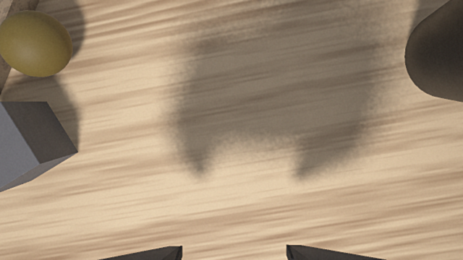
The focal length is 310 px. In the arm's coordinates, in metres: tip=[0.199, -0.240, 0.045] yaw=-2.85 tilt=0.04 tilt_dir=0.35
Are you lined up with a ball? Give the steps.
Ball: at (35, 43)
Spot straight below the gripper: (236, 218)
Error right in the picture ≈ -0.111 m
Error up in the picture ≈ 0.116 m
Picture right, in the arm's axes = (cos(yaw), sin(yaw)) = (cos(-2.85), sin(-2.85)) = (-0.958, -0.287)
Picture up, in the arm's axes = (-sin(yaw), cos(yaw)) = (0.287, -0.958)
Move = error right × picture right + error up × picture up = -0.111 × (-0.958, -0.287) + 0.116 × (0.287, -0.958) = (0.140, -0.079) m
New position = tip + move = (0.199, -0.240) + (0.140, -0.079) = (0.339, -0.319) m
Distance to move = √(0.140² + (-0.079)²) = 0.161 m
Lined up (within 0.02 m)? 0.161 ≥ 0.02, so no
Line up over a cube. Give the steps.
Cube: at (30, 141)
Spot straight below the gripper: (236, 218)
Error right in the picture ≈ -0.118 m
Error up in the picture ≈ 0.060 m
Picture right, in the arm's axes = (cos(yaw), sin(yaw)) = (cos(-2.85), sin(-2.85)) = (-0.958, -0.287)
Picture up, in the arm's axes = (-sin(yaw), cos(yaw)) = (0.287, -0.958)
Move = error right × picture right + error up × picture up = -0.118 × (-0.958, -0.287) + 0.060 × (0.287, -0.958) = (0.130, -0.024) m
New position = tip + move = (0.199, -0.240) + (0.130, -0.024) = (0.329, -0.264) m
Distance to move = √(0.130² + (-0.024)²) = 0.132 m
Lined up already (within 0.02 m)? 0.132 ≥ 0.02, so no
